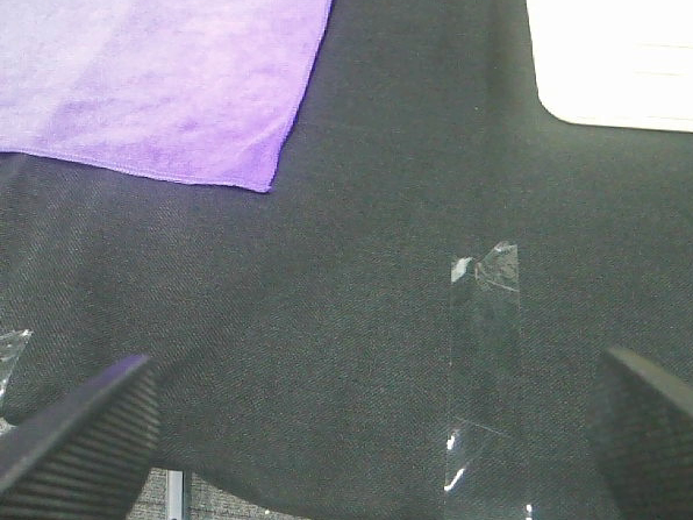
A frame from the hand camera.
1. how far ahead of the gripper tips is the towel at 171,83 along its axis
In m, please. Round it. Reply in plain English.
Around 0.39 metres to go.
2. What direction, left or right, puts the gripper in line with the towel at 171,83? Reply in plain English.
For the towel at 171,83, it's left.
